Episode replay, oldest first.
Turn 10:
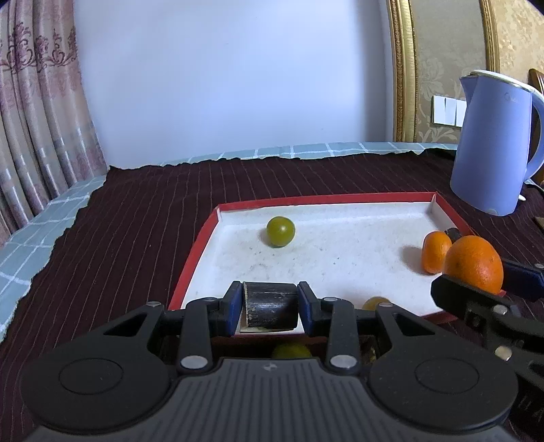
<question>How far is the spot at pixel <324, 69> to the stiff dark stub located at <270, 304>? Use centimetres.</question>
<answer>78.9 cm</answer>
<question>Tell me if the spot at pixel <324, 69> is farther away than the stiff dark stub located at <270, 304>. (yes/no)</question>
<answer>yes</answer>
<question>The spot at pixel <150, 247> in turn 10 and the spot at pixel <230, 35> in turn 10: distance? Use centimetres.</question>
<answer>72.8 cm</answer>
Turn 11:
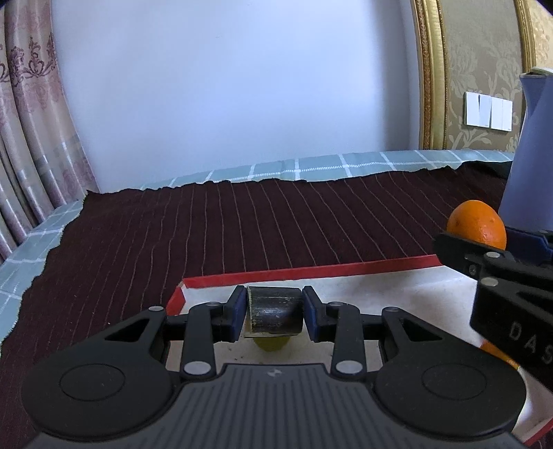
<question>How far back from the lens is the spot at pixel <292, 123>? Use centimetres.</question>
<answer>68.7 cm</answer>
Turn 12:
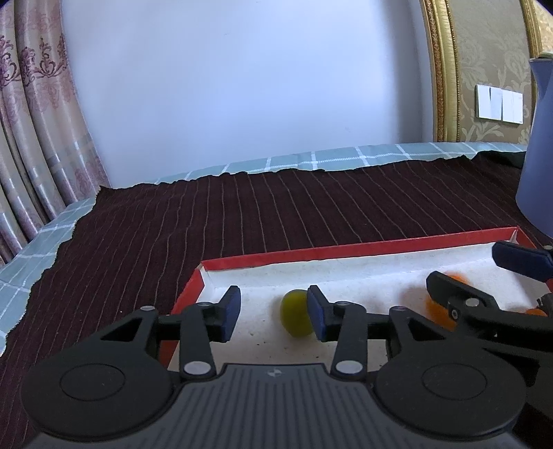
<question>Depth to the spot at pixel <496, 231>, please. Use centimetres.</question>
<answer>17.4 cm</answer>
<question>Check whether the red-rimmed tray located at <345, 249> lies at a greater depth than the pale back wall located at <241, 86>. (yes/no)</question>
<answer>no</answer>
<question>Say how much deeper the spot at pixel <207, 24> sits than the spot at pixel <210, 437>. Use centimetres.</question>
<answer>50.8 cm</answer>
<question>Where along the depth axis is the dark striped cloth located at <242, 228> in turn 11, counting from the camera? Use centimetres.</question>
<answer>33.4 cm</answer>
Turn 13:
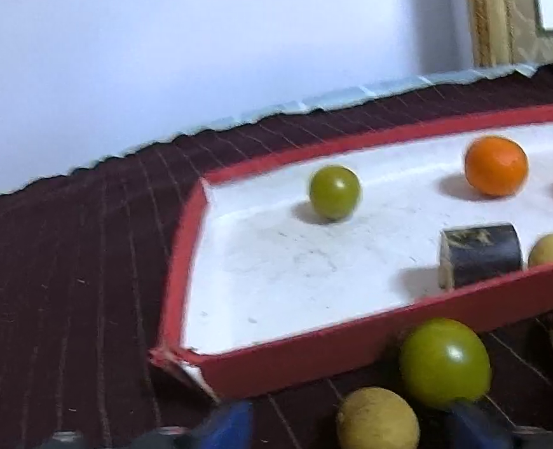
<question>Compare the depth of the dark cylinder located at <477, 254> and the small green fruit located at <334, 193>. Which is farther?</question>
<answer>the small green fruit</answer>
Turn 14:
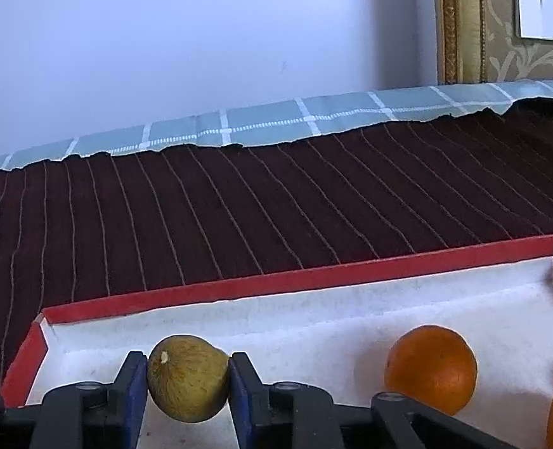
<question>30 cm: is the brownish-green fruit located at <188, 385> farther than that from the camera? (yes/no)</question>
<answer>no</answer>
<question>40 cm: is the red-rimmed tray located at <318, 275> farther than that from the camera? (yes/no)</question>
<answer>no</answer>
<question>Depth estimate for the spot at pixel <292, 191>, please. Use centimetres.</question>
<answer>37.0 cm</answer>
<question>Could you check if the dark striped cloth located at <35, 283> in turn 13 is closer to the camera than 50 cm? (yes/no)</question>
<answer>yes</answer>
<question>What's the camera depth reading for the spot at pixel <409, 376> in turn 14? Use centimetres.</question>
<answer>18.3 cm</answer>
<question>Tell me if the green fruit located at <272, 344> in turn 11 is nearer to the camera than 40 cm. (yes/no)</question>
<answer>yes</answer>
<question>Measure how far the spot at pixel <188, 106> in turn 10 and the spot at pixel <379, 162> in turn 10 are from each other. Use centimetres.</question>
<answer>68.8 cm</answer>
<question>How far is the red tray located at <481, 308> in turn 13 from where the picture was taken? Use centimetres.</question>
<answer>16.8 cm</answer>
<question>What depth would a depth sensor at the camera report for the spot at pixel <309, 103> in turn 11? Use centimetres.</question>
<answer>64.4 cm</answer>
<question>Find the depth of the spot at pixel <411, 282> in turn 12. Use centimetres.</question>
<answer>19.3 cm</answer>
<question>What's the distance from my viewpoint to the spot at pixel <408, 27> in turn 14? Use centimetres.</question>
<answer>70.3 cm</answer>
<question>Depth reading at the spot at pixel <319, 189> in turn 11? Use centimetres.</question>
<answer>38.2 cm</answer>
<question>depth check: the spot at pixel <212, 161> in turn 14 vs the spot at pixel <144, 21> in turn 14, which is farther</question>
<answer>the spot at pixel <144, 21> in turn 14</answer>
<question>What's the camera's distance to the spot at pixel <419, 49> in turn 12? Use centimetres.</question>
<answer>46.0 cm</answer>
